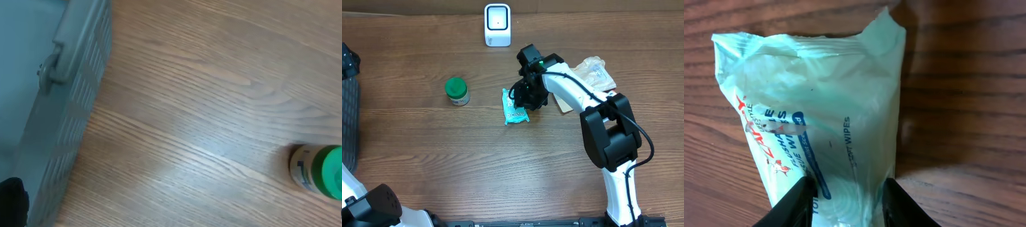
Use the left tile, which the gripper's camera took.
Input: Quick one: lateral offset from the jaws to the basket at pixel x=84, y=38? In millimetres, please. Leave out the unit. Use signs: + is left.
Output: 43
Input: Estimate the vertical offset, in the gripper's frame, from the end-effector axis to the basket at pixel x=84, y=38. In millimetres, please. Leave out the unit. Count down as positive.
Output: -32
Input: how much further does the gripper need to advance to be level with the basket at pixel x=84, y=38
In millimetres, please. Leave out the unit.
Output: 76
